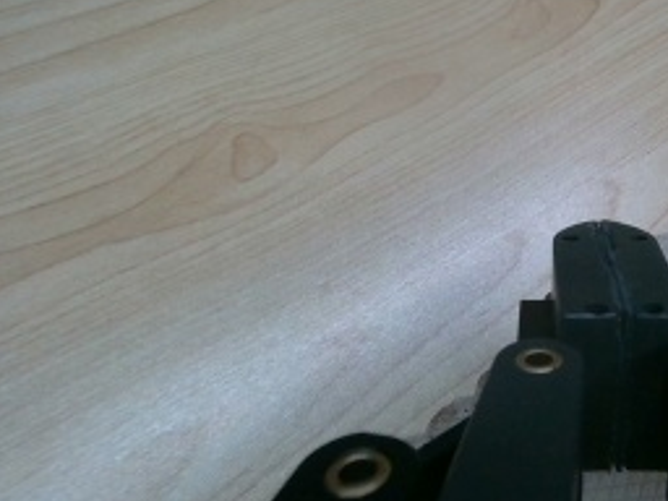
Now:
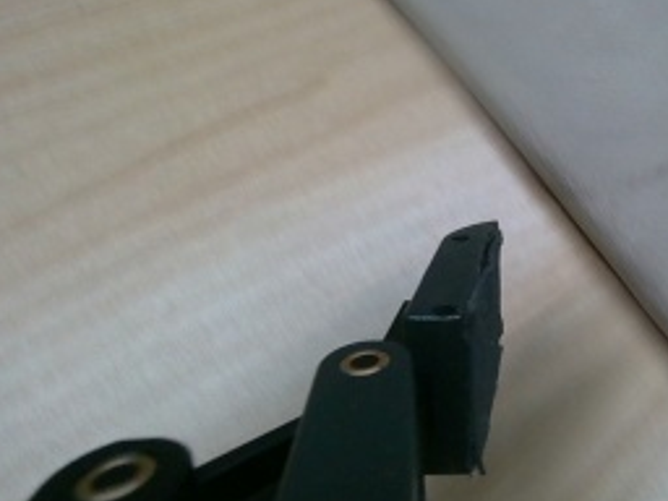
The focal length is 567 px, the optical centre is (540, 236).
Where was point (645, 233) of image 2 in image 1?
out of view
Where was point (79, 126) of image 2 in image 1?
out of view
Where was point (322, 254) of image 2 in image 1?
out of view
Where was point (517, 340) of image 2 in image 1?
out of view
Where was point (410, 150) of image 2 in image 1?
out of view
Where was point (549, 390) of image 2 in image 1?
out of view
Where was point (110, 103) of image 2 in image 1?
out of view
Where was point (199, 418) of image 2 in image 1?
out of view
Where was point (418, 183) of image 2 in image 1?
out of view
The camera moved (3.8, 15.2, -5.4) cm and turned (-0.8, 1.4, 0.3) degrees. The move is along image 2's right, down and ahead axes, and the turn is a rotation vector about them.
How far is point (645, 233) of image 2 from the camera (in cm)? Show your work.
Same point in image 1: out of view, so can't triangulate
Depth by eye ≈ 14.0 cm
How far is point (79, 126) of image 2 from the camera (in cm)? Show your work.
Same point in image 1: out of view, so can't triangulate
Depth by eye ≈ 12.6 cm
